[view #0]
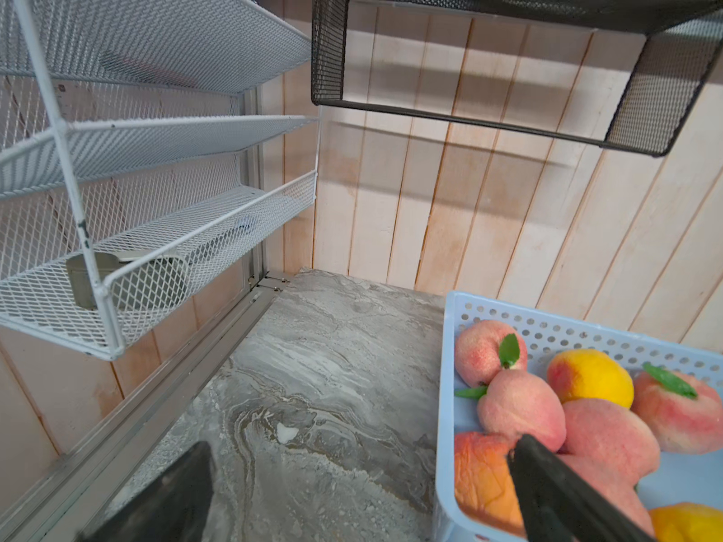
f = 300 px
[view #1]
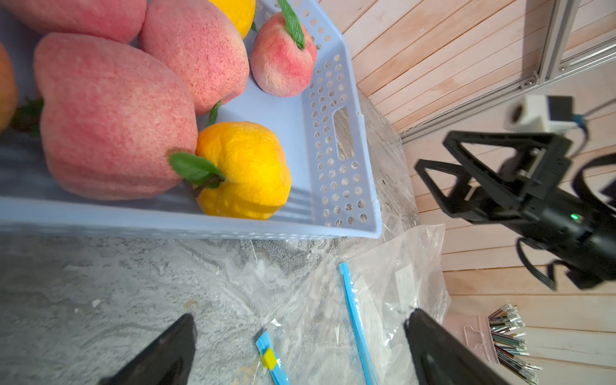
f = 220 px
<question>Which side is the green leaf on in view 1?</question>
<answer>left</answer>
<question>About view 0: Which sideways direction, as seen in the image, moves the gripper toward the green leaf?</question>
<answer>right</answer>
